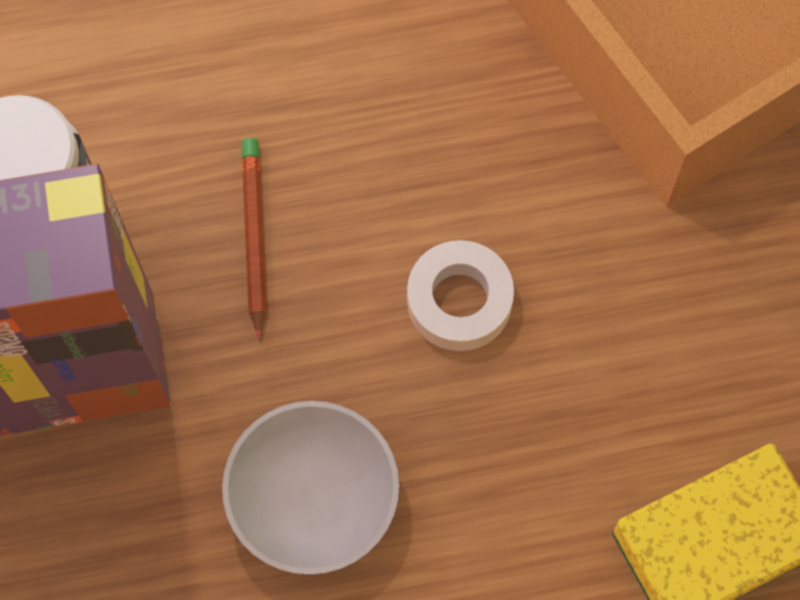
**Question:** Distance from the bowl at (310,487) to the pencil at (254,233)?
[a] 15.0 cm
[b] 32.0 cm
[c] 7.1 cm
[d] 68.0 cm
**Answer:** a

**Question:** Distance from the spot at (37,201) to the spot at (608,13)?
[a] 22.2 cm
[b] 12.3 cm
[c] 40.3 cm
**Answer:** c

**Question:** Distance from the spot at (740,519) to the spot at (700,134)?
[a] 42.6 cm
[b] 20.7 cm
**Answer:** b

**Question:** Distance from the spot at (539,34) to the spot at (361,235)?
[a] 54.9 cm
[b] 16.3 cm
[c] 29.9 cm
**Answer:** b

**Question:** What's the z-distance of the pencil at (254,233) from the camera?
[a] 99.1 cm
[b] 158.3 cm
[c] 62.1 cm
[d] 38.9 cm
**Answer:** a

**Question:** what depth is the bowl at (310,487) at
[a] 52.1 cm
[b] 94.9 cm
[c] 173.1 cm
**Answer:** b

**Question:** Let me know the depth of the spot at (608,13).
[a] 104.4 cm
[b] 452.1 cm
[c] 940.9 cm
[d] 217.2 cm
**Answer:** a

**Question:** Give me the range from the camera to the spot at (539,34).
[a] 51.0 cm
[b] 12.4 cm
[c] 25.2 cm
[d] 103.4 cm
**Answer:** d

